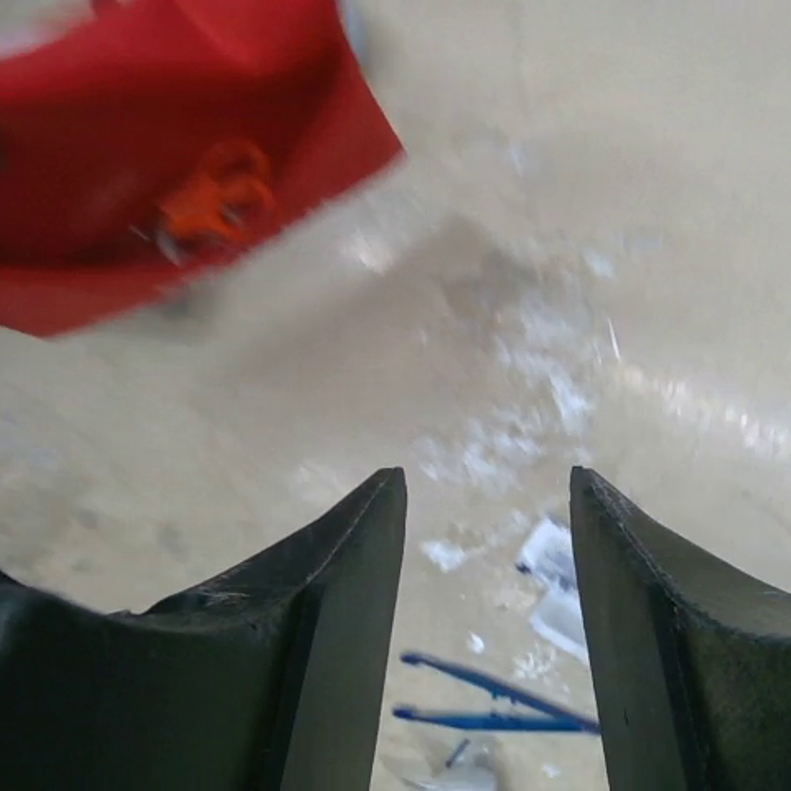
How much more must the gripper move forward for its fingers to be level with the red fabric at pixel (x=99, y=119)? 9.3 cm.
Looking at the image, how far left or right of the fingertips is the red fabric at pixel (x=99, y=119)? 10.8 cm to the left.
